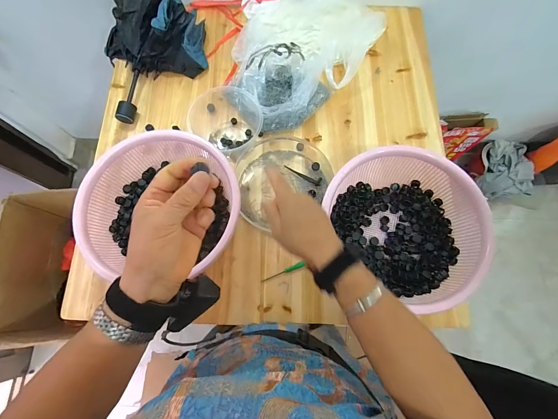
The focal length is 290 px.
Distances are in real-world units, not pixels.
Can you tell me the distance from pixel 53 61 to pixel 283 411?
1.624 m

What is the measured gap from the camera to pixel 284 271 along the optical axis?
22.12 inches

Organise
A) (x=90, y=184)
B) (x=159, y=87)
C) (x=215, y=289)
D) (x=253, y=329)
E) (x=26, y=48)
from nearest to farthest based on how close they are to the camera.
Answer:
(x=215, y=289) → (x=253, y=329) → (x=90, y=184) → (x=159, y=87) → (x=26, y=48)

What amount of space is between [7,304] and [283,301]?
104.5cm

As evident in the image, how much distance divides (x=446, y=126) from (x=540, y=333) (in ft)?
3.389

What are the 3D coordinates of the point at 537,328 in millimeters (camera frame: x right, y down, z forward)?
(1173, 538, 1296)

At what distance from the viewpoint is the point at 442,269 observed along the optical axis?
517 millimetres

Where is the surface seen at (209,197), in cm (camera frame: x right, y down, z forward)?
(-6.9, -1.2, 28.4)

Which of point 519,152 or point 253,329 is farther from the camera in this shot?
point 519,152

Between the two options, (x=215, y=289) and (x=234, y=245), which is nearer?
(x=215, y=289)

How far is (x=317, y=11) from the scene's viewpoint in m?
0.689

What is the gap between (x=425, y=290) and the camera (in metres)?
0.496

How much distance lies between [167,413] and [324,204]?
1.199 ft

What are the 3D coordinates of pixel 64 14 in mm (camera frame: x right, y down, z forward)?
(-882, -799, 1174)

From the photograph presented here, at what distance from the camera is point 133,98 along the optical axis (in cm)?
66.7

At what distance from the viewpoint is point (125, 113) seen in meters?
0.639

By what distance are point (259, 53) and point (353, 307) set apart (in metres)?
0.543

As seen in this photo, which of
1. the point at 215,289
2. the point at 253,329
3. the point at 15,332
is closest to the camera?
the point at 215,289

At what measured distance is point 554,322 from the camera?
1.276m

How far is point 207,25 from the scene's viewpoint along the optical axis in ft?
2.402

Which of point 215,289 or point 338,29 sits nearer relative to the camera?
point 215,289

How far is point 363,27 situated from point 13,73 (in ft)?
4.510

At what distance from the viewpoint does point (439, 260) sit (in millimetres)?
530
